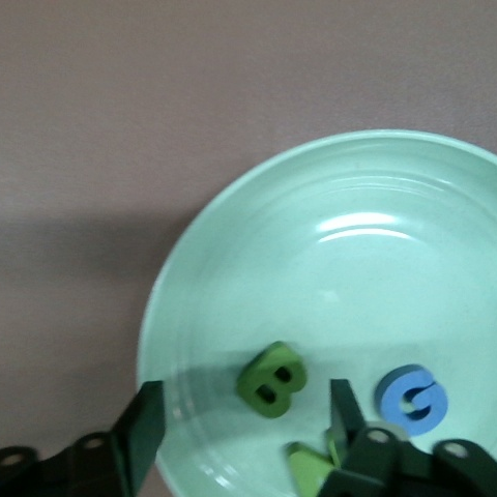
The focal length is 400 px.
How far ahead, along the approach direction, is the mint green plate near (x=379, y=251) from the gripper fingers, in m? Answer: 0.026
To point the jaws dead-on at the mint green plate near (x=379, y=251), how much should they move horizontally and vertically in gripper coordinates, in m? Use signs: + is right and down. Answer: [0.060, -0.057]
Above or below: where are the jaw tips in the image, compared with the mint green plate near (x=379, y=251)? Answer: below
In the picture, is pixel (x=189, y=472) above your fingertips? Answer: no
